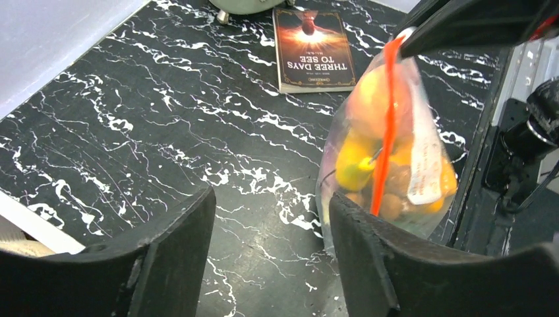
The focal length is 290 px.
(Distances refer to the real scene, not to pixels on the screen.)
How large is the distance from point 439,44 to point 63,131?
0.539 meters

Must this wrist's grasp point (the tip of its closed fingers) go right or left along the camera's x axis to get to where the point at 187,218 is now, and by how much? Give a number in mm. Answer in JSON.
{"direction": "left", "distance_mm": 29}

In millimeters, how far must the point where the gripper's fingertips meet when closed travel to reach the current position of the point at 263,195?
275

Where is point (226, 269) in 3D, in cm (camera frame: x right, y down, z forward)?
(-6.3, 14.3, 37.4)

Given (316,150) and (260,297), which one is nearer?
(260,297)

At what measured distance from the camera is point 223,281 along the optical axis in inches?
14.49

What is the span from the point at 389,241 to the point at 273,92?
0.456m

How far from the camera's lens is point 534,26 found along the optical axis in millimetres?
187

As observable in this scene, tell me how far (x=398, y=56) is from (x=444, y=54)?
17.38 inches

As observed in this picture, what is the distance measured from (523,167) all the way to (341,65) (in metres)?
0.337

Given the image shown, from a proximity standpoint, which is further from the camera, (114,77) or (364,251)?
(114,77)

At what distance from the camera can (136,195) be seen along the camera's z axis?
41.8 centimetres

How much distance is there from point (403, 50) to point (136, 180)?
39.1 cm

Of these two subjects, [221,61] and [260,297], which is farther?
[221,61]

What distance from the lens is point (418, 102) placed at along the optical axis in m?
0.217

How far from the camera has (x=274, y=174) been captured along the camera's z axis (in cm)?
43.7

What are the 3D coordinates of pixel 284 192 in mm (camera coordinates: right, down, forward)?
(15, 46, 424)

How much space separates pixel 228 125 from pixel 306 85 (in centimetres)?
15.5

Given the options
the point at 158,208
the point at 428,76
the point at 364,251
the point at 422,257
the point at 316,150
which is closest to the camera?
the point at 422,257

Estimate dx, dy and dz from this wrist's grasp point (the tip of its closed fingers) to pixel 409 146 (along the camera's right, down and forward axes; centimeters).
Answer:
(10.6, -3.0, 7.0)

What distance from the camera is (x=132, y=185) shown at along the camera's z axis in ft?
1.396

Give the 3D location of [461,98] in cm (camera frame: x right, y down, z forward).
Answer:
(33.9, -11.5, 51.2)

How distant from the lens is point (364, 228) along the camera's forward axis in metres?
0.092

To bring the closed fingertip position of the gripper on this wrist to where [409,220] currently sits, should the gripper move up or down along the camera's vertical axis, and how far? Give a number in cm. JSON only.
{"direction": "down", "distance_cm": 3.0}

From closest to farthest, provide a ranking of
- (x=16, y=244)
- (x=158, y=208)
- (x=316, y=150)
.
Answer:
(x=16, y=244)
(x=158, y=208)
(x=316, y=150)

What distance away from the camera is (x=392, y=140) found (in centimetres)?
22.1

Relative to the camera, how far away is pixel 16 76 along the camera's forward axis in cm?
48.9
